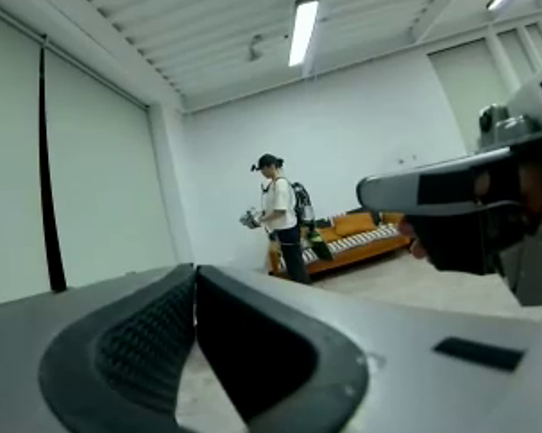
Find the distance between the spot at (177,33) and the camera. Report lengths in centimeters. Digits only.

215.3

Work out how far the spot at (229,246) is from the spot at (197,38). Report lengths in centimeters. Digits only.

305.8

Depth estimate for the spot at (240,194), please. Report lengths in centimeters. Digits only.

426.4

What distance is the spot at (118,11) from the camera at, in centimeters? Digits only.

153.5

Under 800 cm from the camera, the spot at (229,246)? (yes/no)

yes

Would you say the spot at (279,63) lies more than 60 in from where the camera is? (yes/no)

yes

